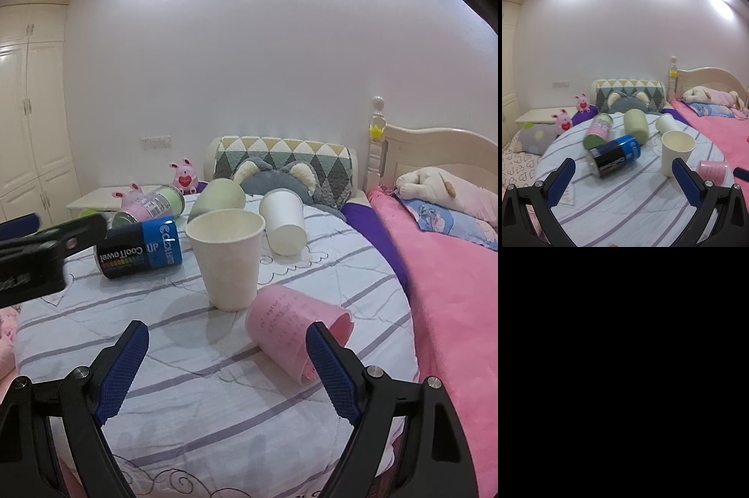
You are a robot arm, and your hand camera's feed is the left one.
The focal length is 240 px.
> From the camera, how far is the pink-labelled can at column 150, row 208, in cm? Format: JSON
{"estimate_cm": 34.7}
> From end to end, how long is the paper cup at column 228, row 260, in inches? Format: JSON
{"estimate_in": 4.0}
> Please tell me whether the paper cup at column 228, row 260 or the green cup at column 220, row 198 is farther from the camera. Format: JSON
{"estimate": "green cup"}
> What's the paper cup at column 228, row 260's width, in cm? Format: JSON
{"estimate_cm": 5.8}
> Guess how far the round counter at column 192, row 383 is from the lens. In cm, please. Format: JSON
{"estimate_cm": 17.1}
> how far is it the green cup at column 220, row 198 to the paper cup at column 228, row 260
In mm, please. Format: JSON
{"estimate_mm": 183}
